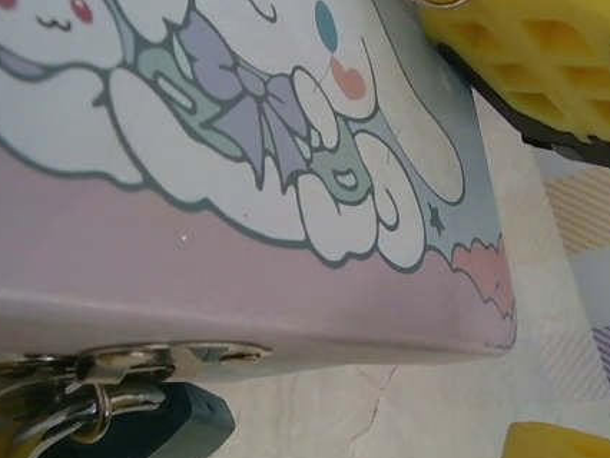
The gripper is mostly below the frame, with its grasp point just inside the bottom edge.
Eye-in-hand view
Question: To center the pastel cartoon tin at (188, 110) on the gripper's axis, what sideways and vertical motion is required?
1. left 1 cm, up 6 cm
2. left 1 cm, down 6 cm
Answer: 1

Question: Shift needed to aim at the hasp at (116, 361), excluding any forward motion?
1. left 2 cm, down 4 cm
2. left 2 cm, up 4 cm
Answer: 2

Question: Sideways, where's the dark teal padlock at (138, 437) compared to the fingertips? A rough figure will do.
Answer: left 2 cm

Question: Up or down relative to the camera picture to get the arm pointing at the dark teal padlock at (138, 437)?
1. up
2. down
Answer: 1

